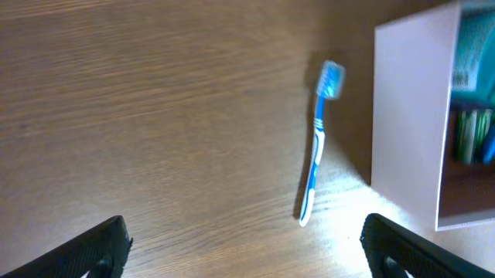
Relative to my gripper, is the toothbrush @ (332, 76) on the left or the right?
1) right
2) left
1)
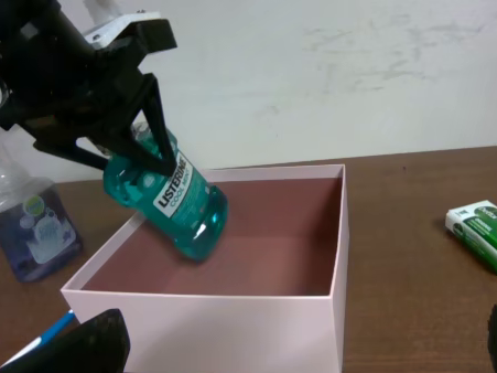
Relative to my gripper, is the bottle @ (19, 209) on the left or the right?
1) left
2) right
1)
